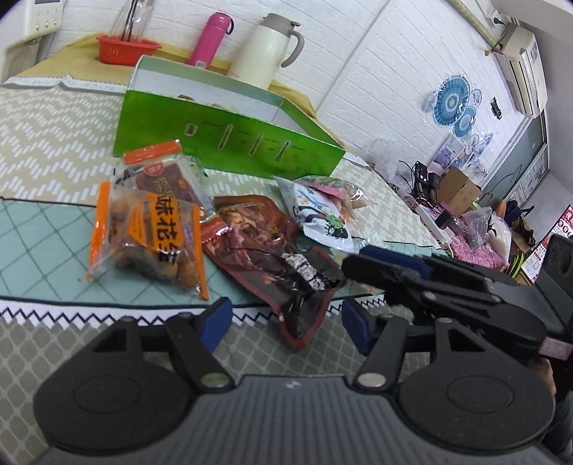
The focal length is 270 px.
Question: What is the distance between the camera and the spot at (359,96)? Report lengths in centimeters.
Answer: Approximately 91.0 cm

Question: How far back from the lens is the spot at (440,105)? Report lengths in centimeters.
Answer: Approximately 108.2 cm

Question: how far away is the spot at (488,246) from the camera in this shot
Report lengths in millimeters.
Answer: Approximately 1456 mm

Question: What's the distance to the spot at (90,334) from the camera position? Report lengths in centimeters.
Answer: Approximately 9.9 cm

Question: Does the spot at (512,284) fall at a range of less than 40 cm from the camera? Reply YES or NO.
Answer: YES

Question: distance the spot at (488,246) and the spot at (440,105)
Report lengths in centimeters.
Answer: Approximately 99.6 cm

